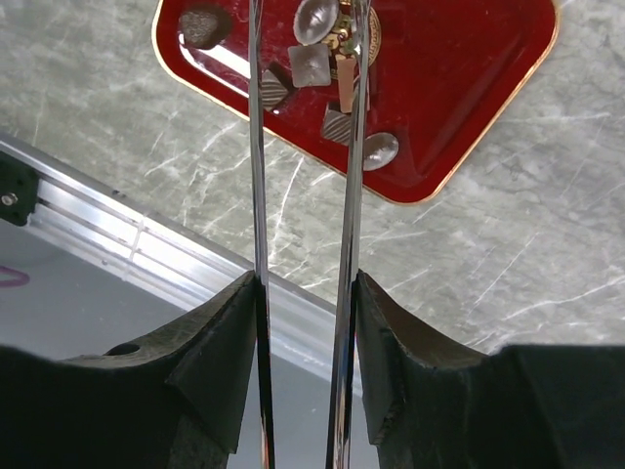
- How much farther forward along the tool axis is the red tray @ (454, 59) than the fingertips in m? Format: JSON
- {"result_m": 0.184}
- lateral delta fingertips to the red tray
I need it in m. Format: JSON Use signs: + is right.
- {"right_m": 0.098}
